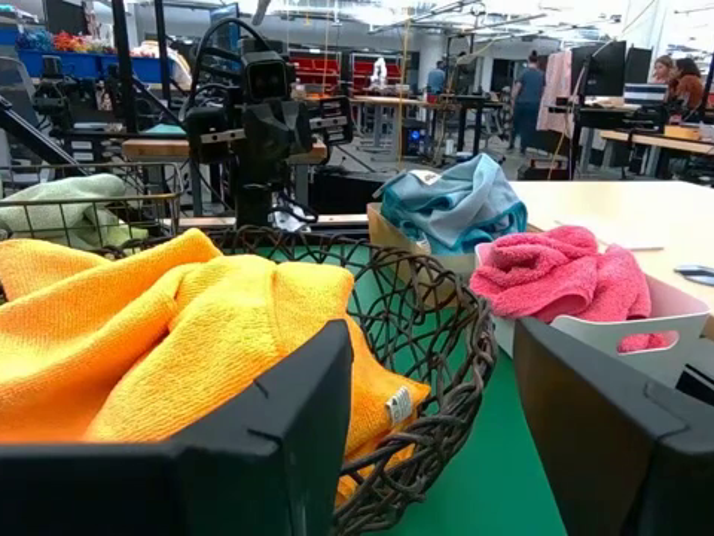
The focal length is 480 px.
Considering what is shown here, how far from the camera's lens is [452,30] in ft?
15.828

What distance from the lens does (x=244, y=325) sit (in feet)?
0.788

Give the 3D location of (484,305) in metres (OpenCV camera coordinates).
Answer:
(0.081, 0.024, 0.304)

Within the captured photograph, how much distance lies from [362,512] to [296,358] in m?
0.154

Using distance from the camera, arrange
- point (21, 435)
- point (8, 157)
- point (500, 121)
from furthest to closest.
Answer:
point (500, 121) → point (8, 157) → point (21, 435)

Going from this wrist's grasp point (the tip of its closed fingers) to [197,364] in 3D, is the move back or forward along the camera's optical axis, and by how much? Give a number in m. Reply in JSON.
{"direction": "forward", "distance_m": 0.126}

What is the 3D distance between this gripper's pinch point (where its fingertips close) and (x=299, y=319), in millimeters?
177

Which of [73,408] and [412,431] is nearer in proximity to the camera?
[412,431]

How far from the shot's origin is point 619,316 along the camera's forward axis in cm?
38.7

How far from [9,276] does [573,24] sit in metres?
5.489

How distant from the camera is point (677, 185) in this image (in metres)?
1.328

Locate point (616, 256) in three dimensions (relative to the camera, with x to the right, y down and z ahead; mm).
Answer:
(238, -10, 429)

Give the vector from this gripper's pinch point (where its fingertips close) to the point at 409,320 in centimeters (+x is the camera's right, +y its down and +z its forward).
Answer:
(2.9, 2.6, 30.1)

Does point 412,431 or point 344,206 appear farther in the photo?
point 344,206

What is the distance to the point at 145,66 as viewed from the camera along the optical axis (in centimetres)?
335.4

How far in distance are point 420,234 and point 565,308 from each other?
24.7cm

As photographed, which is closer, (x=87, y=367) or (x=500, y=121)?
(x=87, y=367)

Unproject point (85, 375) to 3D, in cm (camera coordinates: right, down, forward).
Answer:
(-14.3, 5.7, 26.1)

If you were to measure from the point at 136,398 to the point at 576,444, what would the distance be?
213 millimetres

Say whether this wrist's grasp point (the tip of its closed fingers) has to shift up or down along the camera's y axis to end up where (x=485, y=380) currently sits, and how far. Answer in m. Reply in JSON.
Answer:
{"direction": "down", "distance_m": 0.036}

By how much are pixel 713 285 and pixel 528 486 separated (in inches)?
18.17

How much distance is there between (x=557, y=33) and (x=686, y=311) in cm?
526.9

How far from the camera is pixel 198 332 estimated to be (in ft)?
0.802

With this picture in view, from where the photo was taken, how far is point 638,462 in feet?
0.196

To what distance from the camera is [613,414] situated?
65 mm

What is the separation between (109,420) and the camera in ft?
0.760

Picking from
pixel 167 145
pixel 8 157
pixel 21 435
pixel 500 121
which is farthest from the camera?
pixel 500 121
